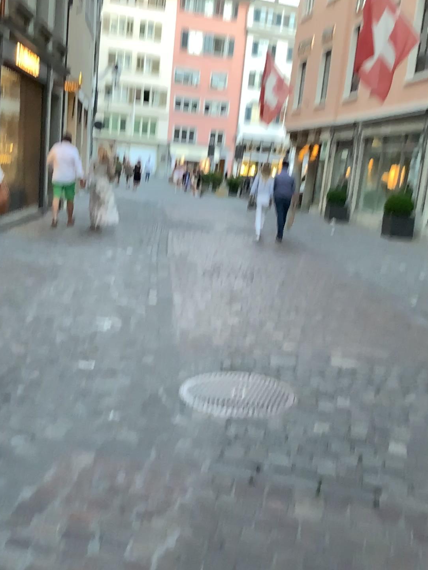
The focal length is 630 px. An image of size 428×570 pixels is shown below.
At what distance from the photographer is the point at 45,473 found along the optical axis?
8.68 feet

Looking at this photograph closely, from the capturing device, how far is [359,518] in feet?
8.19

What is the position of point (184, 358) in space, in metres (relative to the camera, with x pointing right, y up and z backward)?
(-0.19, -0.48, -4.12)

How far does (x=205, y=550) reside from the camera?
2217 millimetres

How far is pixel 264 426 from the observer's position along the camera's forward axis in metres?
3.14

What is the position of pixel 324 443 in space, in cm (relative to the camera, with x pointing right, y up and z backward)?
(52, -75, -297)

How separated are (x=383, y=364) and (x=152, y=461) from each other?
6.47ft

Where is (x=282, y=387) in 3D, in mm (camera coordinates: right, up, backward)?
(393, -587, -3601)

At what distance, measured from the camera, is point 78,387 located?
3537mm

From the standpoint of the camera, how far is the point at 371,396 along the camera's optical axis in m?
3.58

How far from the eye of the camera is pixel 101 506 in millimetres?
2416

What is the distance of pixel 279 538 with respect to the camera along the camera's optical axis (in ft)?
7.68

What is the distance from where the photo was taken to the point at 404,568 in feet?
7.30
